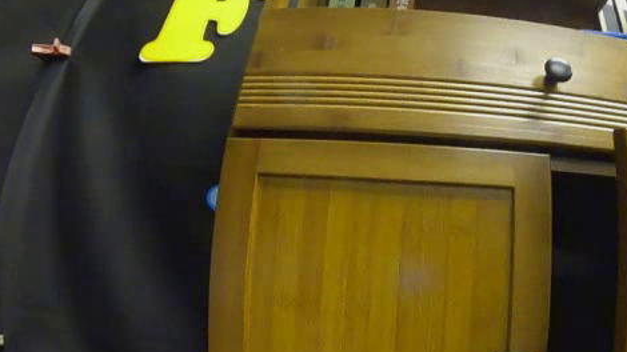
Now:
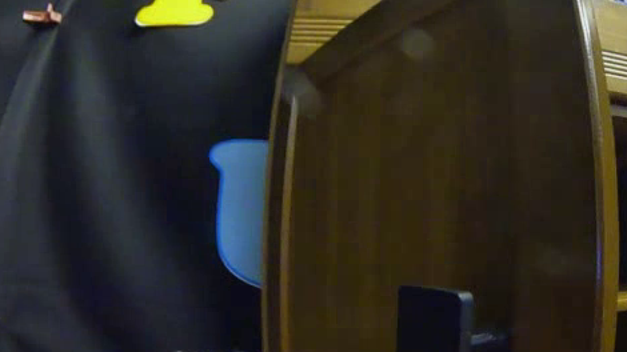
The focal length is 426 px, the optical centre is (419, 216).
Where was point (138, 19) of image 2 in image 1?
[141, 55]
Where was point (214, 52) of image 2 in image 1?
[213, 91]
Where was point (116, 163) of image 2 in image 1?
[119, 199]
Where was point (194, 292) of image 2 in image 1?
[192, 330]
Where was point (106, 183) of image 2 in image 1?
[109, 218]
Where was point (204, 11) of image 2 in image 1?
[205, 47]
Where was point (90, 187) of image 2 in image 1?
[94, 221]
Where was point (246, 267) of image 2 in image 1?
hidden
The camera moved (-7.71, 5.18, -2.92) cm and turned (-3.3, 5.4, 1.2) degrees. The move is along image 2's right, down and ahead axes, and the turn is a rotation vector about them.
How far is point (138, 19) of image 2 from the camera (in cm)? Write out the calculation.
In image 1: (141, 55)
Lens distortion: too large to triangulate
Estimated depth ≈ 67.5 cm
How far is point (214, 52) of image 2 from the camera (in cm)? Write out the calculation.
In image 1: (213, 91)
Lens distortion: too large to triangulate
Estimated depth ≈ 72.3 cm
